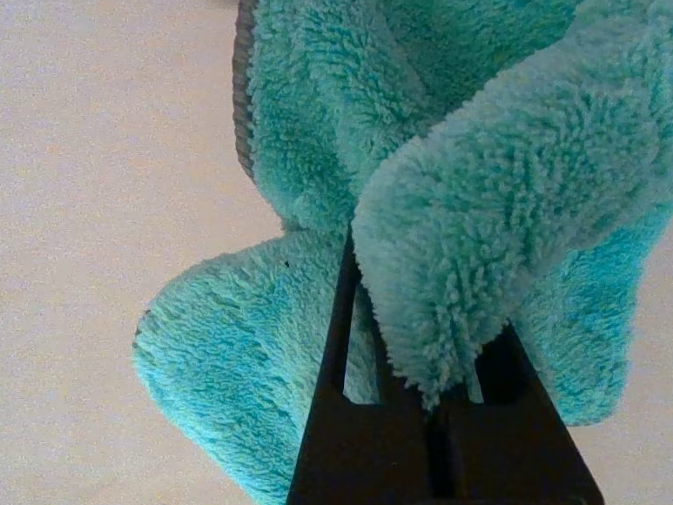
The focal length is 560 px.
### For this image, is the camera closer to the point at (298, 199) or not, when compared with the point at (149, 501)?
Yes

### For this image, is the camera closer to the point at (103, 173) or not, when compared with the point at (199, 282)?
No

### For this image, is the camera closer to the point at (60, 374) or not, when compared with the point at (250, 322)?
No

